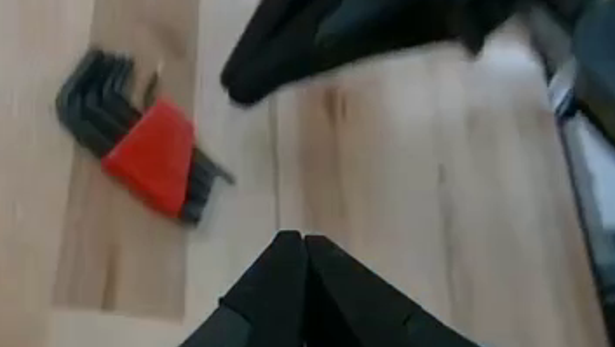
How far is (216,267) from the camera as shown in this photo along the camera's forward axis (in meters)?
0.189

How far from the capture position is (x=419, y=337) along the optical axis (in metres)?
0.067

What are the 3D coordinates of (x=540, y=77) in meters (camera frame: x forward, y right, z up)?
(0.541, 0.212, 0.088)

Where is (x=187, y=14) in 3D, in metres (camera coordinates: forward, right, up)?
(0.210, -0.046, 0.060)

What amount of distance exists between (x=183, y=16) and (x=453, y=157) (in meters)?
0.204

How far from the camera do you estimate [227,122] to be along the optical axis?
0.693ft

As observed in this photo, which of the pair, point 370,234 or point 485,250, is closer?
point 370,234

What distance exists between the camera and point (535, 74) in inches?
21.00

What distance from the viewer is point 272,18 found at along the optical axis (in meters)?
0.175

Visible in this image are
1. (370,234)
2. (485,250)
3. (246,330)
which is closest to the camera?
(246,330)

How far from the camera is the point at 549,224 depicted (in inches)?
17.63

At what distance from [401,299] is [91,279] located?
0.105 metres

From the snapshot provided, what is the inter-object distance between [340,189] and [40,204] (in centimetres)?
13.9

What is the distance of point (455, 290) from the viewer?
31.0cm

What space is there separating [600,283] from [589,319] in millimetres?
57

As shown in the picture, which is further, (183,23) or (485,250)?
(485,250)

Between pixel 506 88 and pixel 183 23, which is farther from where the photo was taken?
pixel 506 88

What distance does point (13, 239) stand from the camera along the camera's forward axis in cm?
13.9

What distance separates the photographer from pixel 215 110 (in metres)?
0.208

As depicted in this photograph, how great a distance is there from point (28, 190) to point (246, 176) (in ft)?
0.275

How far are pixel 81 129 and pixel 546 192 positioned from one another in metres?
0.393

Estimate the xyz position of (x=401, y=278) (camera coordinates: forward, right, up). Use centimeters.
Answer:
(27.3, 4.3, -4.9)

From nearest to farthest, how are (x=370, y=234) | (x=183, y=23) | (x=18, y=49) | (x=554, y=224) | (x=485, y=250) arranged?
(x=18, y=49), (x=183, y=23), (x=370, y=234), (x=485, y=250), (x=554, y=224)
